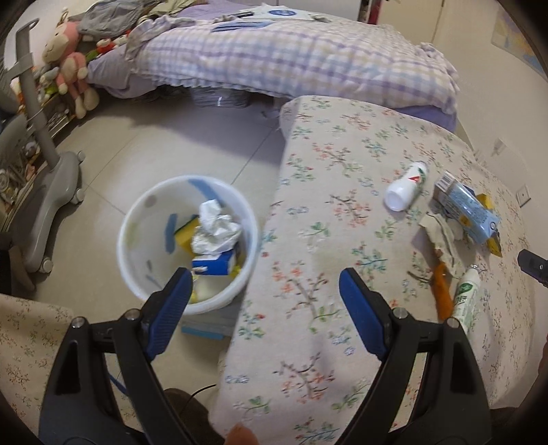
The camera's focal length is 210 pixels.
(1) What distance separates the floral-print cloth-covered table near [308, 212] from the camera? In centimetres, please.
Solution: 24.8 cm
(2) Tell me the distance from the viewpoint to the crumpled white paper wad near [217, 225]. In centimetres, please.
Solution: 29.7 cm
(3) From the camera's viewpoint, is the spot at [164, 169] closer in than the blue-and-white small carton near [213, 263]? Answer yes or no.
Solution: no
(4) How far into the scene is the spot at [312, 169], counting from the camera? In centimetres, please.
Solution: 28.4 cm
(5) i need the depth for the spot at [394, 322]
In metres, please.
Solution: 0.064 m
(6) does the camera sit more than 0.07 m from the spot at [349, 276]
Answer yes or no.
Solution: yes
